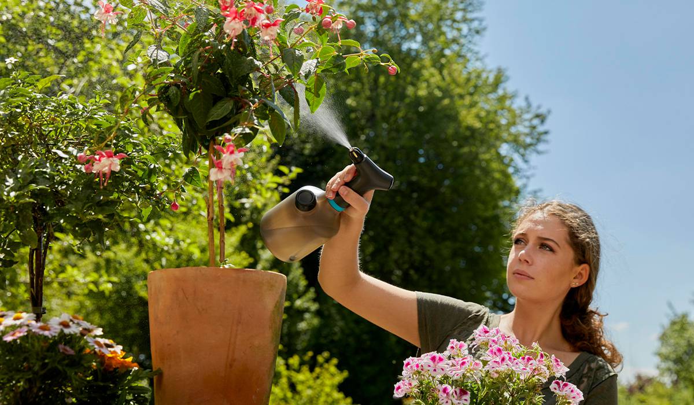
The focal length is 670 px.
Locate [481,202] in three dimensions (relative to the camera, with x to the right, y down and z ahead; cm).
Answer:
(258, 1, 1292)

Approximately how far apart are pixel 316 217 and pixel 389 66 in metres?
0.43

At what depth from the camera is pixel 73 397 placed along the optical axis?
4.42ft

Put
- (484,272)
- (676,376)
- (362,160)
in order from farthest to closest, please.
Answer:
1. (676,376)
2. (484,272)
3. (362,160)

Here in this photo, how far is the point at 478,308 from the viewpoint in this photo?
2.34 meters

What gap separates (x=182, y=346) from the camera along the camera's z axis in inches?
58.3

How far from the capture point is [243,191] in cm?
398

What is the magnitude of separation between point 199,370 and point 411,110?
37.4 ft

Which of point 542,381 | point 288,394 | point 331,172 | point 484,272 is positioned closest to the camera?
point 542,381

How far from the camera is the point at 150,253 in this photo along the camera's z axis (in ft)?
14.2

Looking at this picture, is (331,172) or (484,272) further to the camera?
(484,272)

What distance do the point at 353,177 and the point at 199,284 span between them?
505mm

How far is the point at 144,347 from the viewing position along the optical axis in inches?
229

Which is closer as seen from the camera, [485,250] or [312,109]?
[312,109]

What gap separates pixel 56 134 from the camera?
1.66 meters

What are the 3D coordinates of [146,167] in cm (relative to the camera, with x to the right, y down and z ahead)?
(-49, -9, 166)

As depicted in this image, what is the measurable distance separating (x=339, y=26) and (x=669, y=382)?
1632 cm

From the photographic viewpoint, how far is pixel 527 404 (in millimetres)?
1372

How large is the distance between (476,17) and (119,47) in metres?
12.4

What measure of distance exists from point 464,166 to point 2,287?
11510 mm

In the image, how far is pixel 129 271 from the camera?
19.0 ft

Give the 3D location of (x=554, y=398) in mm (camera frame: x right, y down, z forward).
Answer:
(608, 572, 1968)

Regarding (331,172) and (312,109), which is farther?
(331,172)
